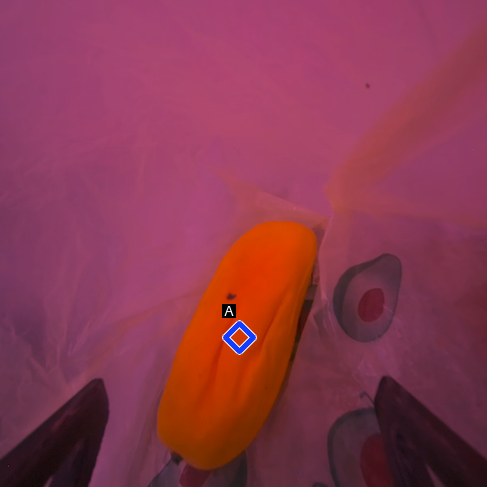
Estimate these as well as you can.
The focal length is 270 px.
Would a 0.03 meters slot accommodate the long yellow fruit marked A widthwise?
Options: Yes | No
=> No
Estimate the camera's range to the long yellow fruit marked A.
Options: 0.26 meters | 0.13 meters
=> 0.13 meters
